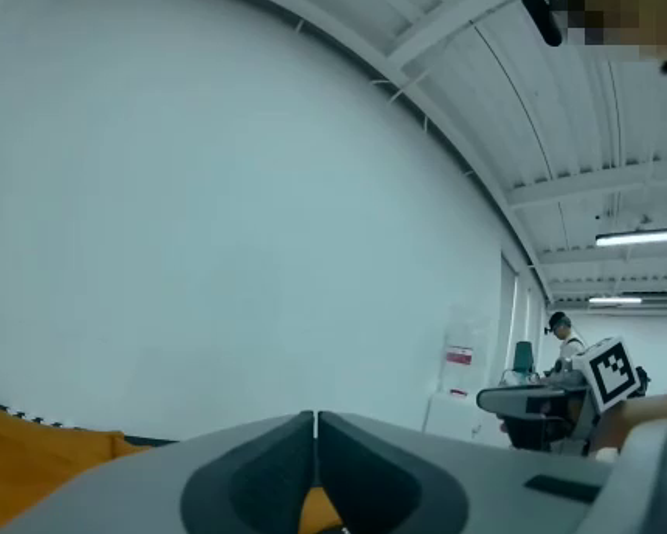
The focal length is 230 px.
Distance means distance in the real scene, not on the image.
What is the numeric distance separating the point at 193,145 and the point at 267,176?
300 mm

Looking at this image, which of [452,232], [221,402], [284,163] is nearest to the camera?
[221,402]

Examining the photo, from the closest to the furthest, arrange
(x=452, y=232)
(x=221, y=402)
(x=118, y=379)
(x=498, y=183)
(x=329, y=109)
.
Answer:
(x=118, y=379)
(x=221, y=402)
(x=329, y=109)
(x=452, y=232)
(x=498, y=183)

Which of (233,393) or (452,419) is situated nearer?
(233,393)

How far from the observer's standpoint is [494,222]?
243.3 cm

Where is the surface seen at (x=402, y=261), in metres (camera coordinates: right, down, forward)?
(0.383, -0.034, 1.291)

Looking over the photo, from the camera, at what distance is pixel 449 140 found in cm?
187.0

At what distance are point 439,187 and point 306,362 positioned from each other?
5.174ft

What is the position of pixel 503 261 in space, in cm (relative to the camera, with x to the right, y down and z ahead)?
(237.7, -12.6, 296.1)

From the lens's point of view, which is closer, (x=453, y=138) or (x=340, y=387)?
(x=340, y=387)

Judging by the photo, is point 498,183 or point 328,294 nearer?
point 328,294

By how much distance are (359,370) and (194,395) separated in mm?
704

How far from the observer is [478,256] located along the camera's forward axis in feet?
6.541

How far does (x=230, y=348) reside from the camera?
2.317 ft

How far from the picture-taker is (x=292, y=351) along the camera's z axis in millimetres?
837

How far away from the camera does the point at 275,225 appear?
0.870m

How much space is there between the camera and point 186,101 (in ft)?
2.357

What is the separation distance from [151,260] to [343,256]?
74.6 cm

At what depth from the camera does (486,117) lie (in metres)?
1.616

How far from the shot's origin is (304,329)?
0.882m

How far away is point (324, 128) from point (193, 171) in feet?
2.235

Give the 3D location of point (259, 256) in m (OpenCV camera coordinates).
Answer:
(-0.264, -0.039, 0.818)

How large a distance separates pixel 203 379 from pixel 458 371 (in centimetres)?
142.2
